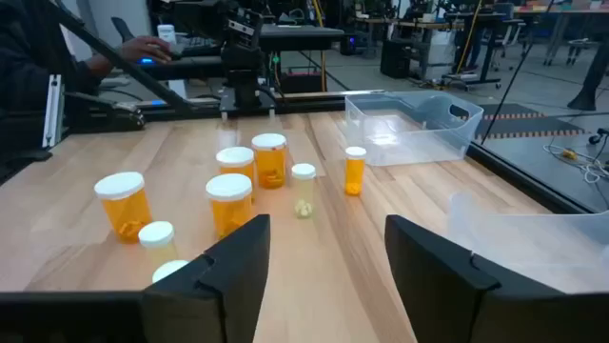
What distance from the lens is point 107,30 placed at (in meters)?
4.41

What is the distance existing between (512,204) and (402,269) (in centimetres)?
39.5

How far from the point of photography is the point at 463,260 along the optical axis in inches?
2.79

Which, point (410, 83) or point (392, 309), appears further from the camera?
point (410, 83)

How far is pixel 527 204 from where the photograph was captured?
399mm

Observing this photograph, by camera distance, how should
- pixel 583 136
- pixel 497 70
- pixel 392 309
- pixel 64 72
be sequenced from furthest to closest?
pixel 497 70 → pixel 583 136 → pixel 64 72 → pixel 392 309

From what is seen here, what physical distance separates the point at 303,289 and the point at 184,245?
142 mm

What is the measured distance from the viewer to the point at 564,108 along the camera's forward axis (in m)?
3.64

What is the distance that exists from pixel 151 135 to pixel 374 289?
53.0 cm

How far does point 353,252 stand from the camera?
32.6 cm

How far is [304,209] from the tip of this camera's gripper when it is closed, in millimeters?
267

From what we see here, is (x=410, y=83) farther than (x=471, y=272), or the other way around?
(x=410, y=83)

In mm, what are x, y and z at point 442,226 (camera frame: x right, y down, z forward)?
(164, 63, 363)

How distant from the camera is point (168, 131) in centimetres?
63.7

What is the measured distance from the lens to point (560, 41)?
4619mm

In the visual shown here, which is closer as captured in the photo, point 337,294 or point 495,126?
point 337,294

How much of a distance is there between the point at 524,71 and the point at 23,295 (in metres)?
6.36

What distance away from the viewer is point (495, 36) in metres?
4.02

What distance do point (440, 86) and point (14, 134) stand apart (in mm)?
4570

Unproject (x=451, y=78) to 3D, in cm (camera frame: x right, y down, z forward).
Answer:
(205.2, -130.4, 424.3)

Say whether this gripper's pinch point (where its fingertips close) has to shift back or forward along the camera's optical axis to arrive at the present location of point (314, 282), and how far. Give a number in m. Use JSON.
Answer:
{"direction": "forward", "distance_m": 0.181}

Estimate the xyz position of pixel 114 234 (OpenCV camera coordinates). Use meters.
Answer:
(-0.217, 0.071, 0.351)

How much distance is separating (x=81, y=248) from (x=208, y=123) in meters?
0.40

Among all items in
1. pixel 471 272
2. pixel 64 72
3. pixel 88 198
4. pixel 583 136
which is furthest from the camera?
pixel 583 136

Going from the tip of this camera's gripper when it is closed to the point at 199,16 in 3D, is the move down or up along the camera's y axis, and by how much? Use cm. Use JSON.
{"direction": "up", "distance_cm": 25.2}

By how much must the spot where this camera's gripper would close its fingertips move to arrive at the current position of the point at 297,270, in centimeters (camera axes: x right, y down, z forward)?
(-1.6, 7.7, 19.5)

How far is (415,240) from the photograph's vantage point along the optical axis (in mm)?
84
